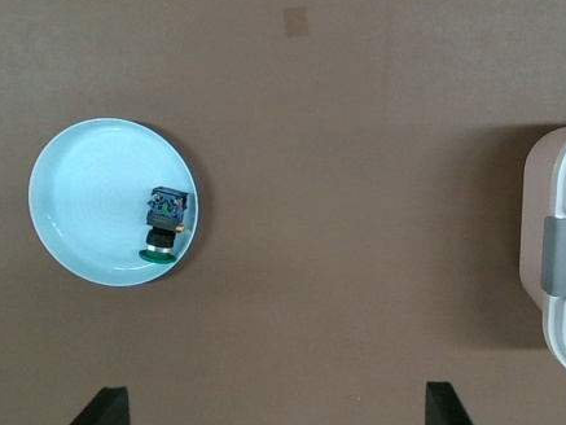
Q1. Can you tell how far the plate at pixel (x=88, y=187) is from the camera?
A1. 57.3cm

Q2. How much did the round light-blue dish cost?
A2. The photo can't show what it cost.

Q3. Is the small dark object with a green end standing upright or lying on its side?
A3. Lying on its side

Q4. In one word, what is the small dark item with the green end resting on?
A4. Plate

